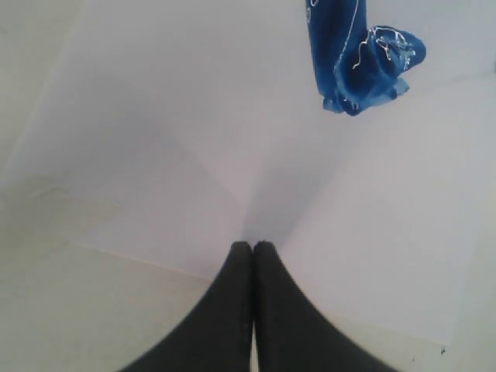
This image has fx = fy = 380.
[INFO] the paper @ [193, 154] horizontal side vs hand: Left.
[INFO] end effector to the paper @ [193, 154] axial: 0.5in.
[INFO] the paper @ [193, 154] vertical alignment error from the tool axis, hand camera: Up: 1.3in.
